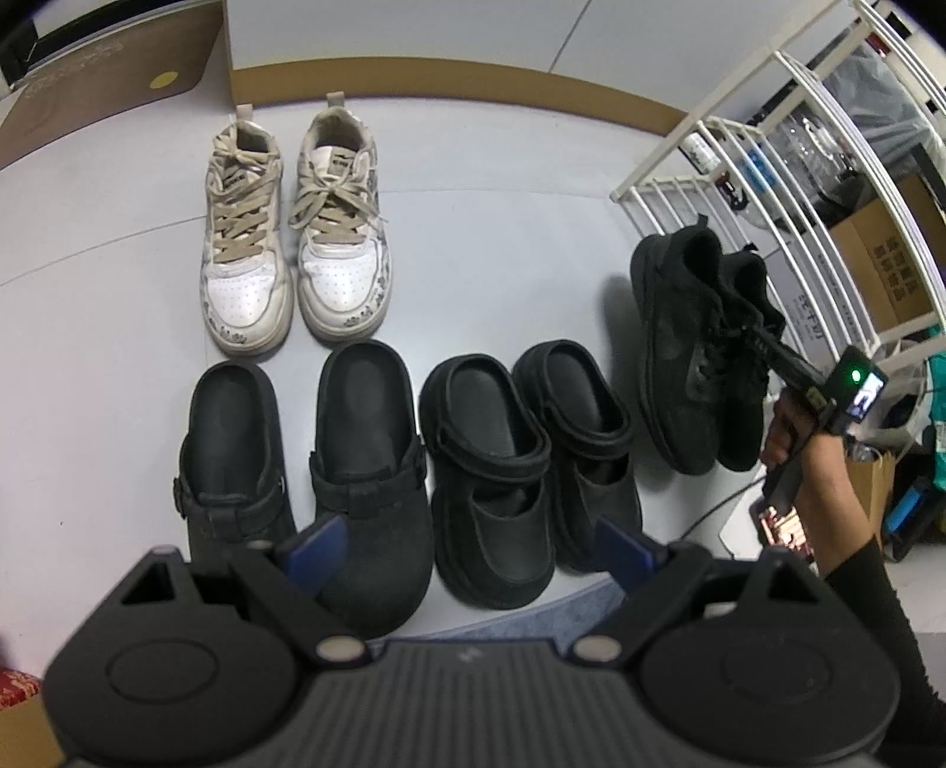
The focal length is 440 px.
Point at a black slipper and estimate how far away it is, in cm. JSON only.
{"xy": [478, 540], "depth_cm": 39.0}
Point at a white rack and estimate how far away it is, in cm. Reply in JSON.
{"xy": [668, 201], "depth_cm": 68.5}
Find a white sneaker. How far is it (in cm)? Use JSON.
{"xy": [343, 246], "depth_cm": 42.4}
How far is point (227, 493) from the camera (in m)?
0.37
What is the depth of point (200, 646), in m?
0.05
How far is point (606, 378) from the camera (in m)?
0.56
